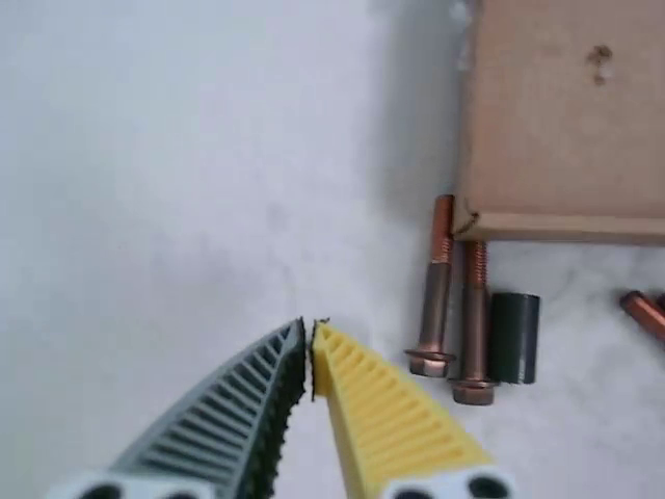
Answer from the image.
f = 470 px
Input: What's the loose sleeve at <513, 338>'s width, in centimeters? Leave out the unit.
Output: 1.8
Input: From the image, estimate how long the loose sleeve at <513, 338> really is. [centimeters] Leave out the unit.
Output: 3.4
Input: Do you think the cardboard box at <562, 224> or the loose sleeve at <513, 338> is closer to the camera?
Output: cardboard box
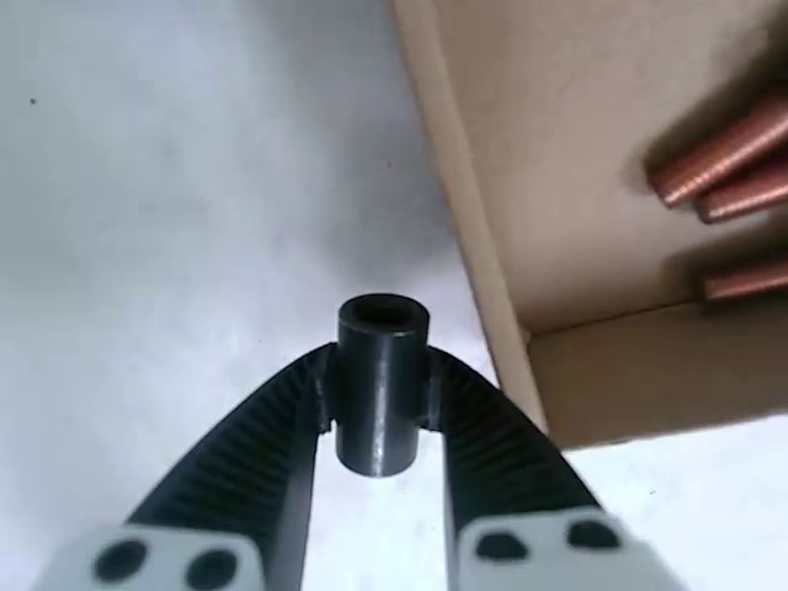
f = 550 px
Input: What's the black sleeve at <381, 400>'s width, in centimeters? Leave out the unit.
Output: 2.6
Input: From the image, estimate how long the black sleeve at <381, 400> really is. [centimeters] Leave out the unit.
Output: 4.1
